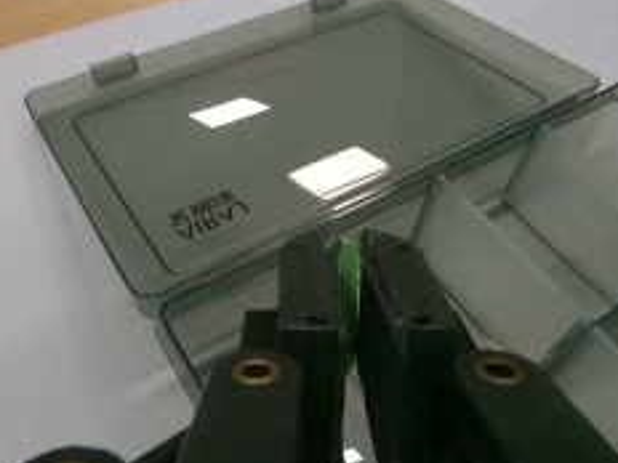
The depth of the spot at pixel (547, 3) is 33.4 cm.
The nearer to the camera, of the spot at pixel (257, 105) and the spot at pixel (91, 17), is the spot at pixel (257, 105).
The distance between the lens and the spot at pixel (147, 65) is 26.5 cm.
The distance from the camera to the spot at pixel (6, 57) is 27.2 cm.
The spot at pixel (286, 211) appears at a camera distance of 21.6 cm.
The spot at pixel (336, 41) appears at a camera distance of 28.8 cm.
